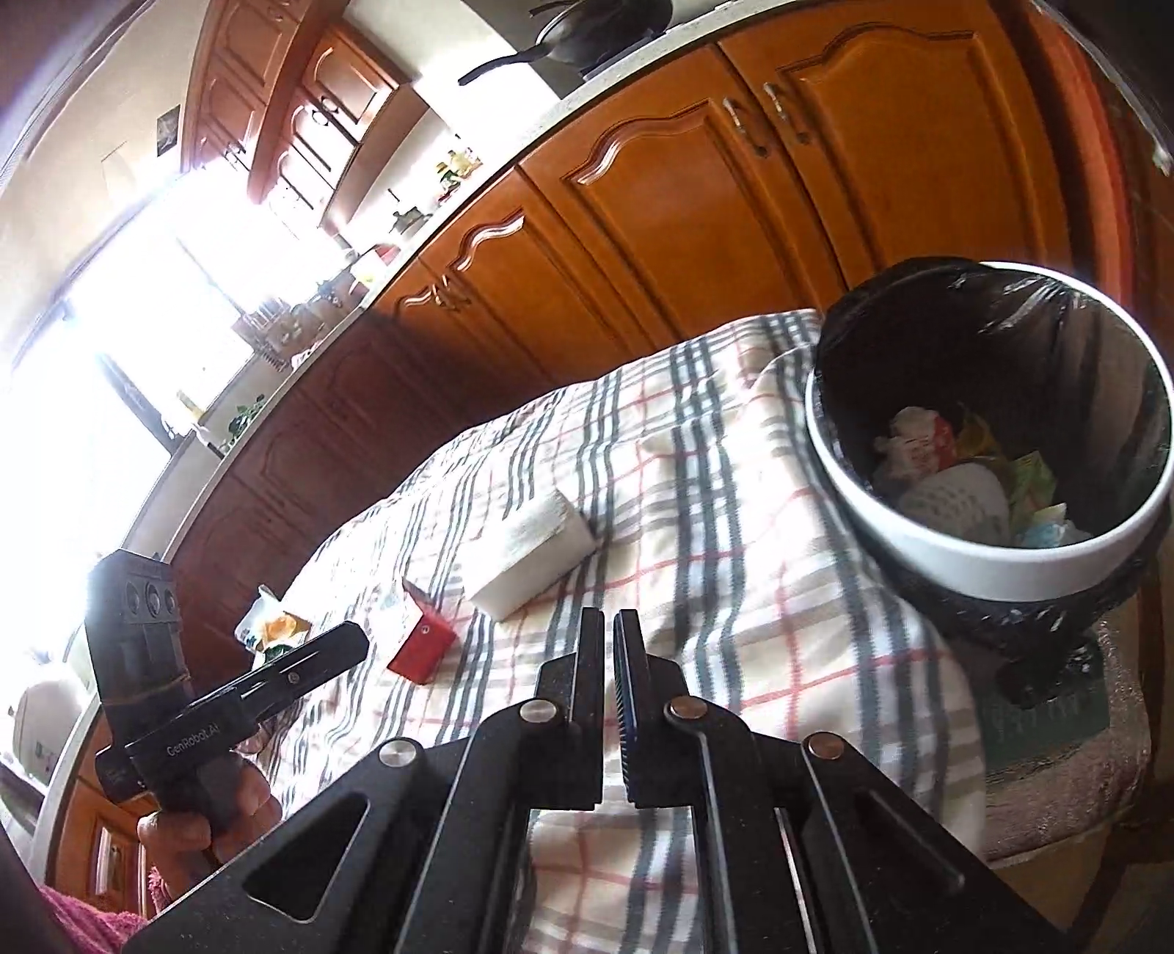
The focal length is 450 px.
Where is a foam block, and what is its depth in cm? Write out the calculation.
Location: (529, 553)
Opposite edges: (465, 597), (581, 513)
Span in the image = √((581 − 465)² + (597 − 513)²) = 143 px
Real span ≈ 8.2 cm
Distance from the camera = focal length × real span ÷ span in the image = 450 × 8.2 ÷ 143 = 25.8 cm
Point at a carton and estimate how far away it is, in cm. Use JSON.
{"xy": [420, 643], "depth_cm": 26.4}
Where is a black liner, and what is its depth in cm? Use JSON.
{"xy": [908, 348], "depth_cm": 20.0}
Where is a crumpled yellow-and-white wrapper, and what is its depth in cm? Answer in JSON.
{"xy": [271, 627], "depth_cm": 44.2}
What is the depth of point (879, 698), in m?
0.109
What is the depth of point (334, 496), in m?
1.256
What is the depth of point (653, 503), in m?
0.235
